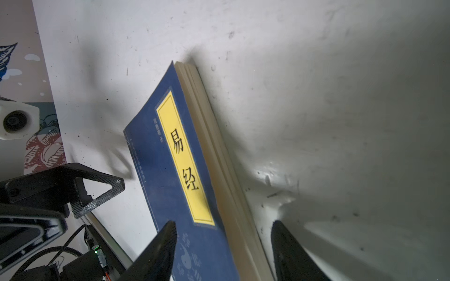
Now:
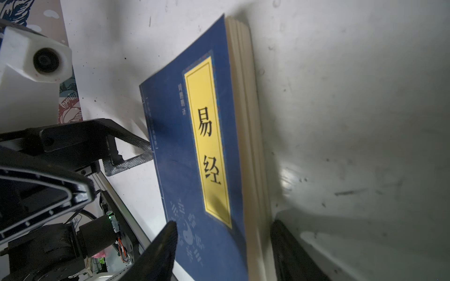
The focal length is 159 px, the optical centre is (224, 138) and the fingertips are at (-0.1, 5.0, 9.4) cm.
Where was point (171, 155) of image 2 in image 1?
[158, 183]
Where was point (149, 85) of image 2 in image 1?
[132, 128]
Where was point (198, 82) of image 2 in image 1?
[167, 111]
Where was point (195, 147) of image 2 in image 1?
[174, 166]
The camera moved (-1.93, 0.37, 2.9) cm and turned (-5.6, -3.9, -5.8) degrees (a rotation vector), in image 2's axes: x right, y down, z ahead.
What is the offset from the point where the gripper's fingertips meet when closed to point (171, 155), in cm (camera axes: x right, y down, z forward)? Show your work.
Match in image 1: (158, 183)
Lens distortion: small
Corrected for the turn = (158, 183) rotated by (5.6, 3.9, 5.8) degrees = (168, 160)
Disparity in y = 160 − 155 = 5 px, too small to triangulate
Depth ≈ 13.7 cm
Right of the camera = (x − centre x) × depth ÷ focal length = (171 − 224) × 13.7 ÷ 159 = -4.6 cm
Down from the camera = (y − centre y) × depth ÷ focal length = (155 − 138) × 13.7 ÷ 159 = 1.5 cm
Offset = (right, down, depth) − fingertips = (-4.6, 1.5, 13.7) − (-0.1, 5.0, 9.4) = (-4.5, -3.5, 4.3) cm
If I closed now, would that point be between the fingertips? no
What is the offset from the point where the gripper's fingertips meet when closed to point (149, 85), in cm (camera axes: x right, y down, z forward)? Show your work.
Match in image 1: (132, 128)
Lens distortion: small, but non-square pixels can throw off triangulation
Depth ≈ 14.5 cm
Right of the camera ≈ -6.8 cm
Down from the camera ≈ -4.5 cm
Offset = (right, down, depth) − fingertips = (-6.8, -4.5, 14.5) − (-0.1, 5.0, 9.4) = (-6.7, -9.5, 5.1) cm
If I closed now, would that point be between the fingertips? no
